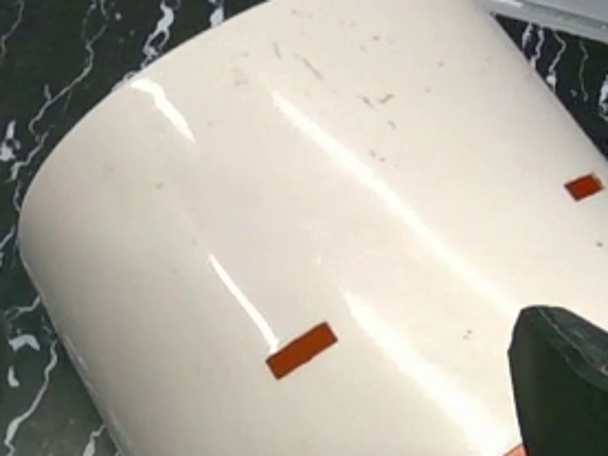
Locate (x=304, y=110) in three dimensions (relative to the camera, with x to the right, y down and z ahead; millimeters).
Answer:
(0, -38, 277)

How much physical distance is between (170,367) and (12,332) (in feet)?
0.79

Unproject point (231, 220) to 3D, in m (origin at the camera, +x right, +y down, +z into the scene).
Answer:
(-0.023, -0.002, 0.270)

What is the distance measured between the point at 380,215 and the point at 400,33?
2.77 inches

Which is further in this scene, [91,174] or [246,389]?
[91,174]

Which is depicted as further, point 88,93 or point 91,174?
point 88,93

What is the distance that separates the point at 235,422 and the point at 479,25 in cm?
17.0

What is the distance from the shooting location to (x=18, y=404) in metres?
0.47

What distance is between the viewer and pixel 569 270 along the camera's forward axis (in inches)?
10.54

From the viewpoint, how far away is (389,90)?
28.3 cm

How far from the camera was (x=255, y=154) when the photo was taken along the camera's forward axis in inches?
10.74

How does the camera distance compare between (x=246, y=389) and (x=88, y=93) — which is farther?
(x=88, y=93)

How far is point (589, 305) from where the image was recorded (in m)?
0.26

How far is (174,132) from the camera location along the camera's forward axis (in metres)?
0.28

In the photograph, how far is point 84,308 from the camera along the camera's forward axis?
0.997 feet

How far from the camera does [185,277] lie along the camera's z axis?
273 mm

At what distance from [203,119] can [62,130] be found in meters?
0.28

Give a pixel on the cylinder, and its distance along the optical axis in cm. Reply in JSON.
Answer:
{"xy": [345, 283], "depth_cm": 25.9}
